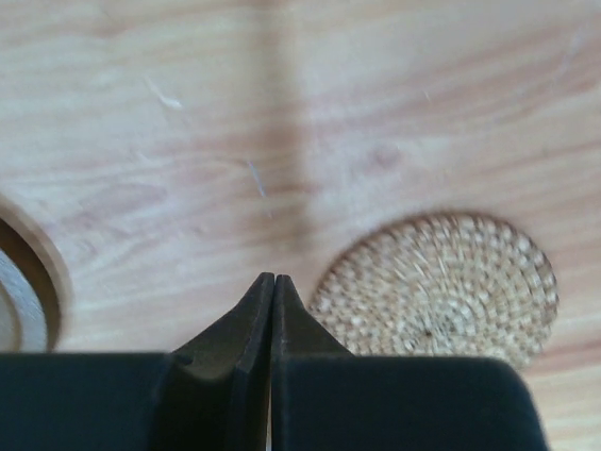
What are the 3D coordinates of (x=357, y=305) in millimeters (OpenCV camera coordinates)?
(24, 34, 176)

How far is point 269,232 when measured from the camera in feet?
0.52

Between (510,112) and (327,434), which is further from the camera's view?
(510,112)

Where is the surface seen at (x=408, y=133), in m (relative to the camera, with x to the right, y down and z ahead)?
(0.038, -0.032, 0.145)

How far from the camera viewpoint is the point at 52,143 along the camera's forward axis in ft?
0.46

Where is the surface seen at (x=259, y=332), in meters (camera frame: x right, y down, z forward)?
(-0.009, 0.024, 0.091)

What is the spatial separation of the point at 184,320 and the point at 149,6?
11.8cm

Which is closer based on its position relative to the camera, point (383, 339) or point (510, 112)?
point (510, 112)

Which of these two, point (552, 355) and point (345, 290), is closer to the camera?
point (345, 290)

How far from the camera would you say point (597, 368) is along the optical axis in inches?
7.91

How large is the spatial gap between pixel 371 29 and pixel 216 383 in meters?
0.12

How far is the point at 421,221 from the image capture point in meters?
0.16

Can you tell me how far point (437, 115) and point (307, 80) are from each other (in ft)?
0.15

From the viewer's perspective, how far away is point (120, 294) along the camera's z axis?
16.6cm

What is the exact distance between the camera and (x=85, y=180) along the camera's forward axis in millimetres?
145

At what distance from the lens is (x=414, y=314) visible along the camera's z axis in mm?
180

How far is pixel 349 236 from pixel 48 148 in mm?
112

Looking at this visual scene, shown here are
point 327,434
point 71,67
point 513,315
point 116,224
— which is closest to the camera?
point 327,434

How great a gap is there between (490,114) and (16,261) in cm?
17.8

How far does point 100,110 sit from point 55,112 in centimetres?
1.5

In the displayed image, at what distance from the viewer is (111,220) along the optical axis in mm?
152

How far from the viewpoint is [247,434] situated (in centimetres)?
6.4

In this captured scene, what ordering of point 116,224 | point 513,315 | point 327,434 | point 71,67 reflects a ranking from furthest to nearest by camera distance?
point 513,315 > point 116,224 > point 71,67 > point 327,434
